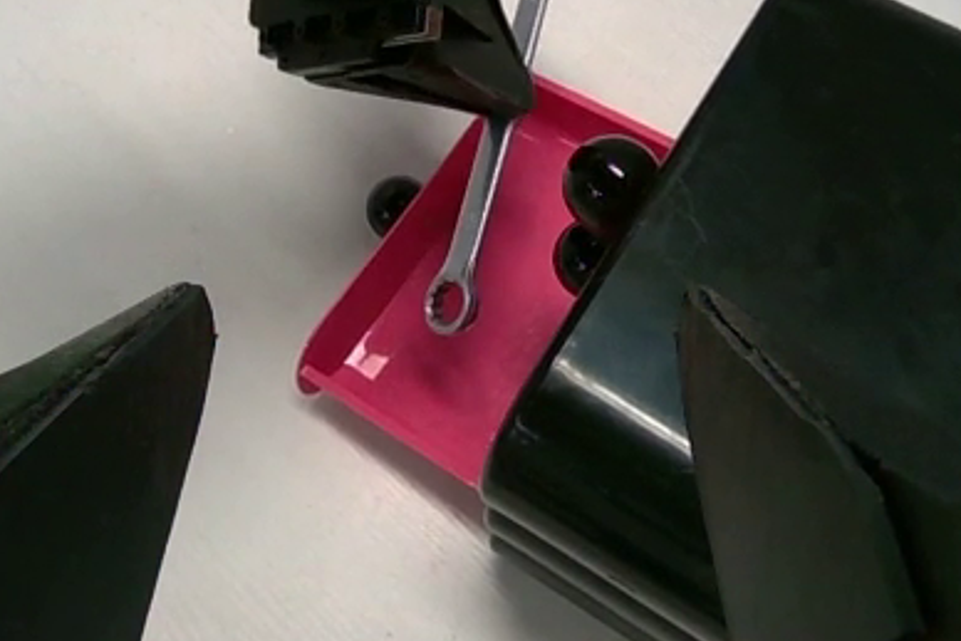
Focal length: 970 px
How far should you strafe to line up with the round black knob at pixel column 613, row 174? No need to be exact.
Right by 4 centimetres
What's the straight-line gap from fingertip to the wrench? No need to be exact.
~25 centimetres
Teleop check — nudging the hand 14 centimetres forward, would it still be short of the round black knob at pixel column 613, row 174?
No
